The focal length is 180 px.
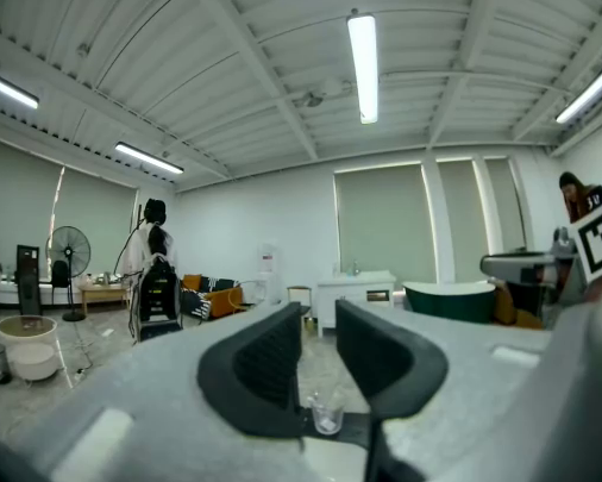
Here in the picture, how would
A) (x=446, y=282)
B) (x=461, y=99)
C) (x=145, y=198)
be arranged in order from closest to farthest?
(x=461, y=99)
(x=446, y=282)
(x=145, y=198)

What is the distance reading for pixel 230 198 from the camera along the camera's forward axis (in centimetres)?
334.8

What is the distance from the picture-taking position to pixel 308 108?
1.743 meters

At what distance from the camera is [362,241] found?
2.631m

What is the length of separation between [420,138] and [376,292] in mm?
2305

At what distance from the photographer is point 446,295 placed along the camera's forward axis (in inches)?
63.66

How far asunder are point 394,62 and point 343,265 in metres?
2.614

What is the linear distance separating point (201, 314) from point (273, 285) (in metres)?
1.214

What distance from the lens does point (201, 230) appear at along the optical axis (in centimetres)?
351.4

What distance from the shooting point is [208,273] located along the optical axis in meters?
3.389

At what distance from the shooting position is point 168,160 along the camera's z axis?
264.4 centimetres

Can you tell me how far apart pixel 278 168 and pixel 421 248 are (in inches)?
102.44

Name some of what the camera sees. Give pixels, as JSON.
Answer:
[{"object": "cup", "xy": [327, 418]}]

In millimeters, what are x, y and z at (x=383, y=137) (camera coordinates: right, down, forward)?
(1251, -1542, 2268)

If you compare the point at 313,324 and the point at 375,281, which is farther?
the point at 313,324

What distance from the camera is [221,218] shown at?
3373mm

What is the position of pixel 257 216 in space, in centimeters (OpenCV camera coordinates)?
(-77.4, -43.3, 313.4)

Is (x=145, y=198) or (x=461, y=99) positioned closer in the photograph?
(x=461, y=99)
